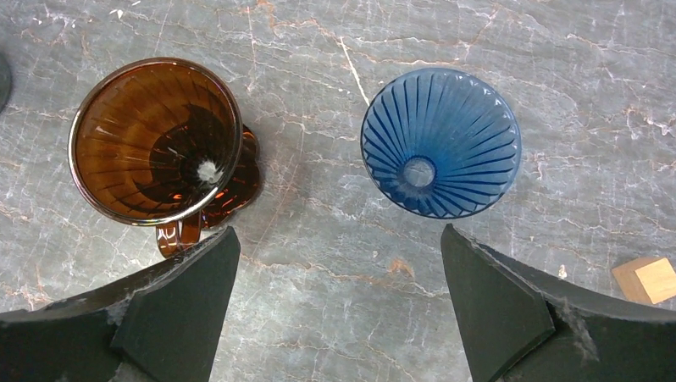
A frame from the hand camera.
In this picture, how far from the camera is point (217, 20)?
32.7 cm

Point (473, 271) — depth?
11.3 cm

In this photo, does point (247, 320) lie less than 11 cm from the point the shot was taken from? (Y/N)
N

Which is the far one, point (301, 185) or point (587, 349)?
point (301, 185)

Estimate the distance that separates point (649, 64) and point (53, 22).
52.3 cm

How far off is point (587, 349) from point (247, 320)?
25.3 cm

